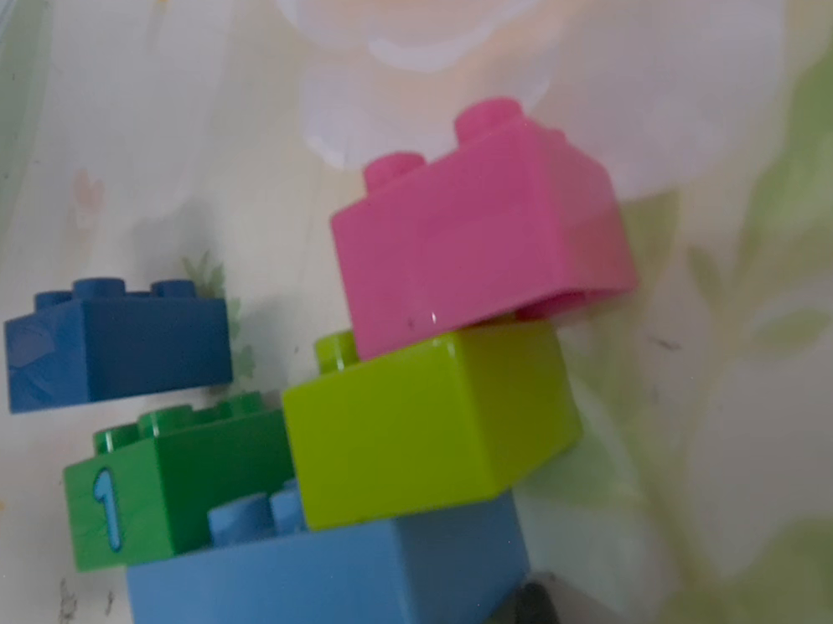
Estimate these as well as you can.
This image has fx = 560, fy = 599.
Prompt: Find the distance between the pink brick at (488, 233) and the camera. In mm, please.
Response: Approx. 69 millimetres.

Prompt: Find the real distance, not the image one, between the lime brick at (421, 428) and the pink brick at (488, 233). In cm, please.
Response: Approx. 2.5 centimetres.

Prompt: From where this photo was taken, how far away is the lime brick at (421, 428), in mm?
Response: Approx. 72 millimetres.

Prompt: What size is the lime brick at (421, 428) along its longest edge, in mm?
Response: Approx. 43 millimetres.

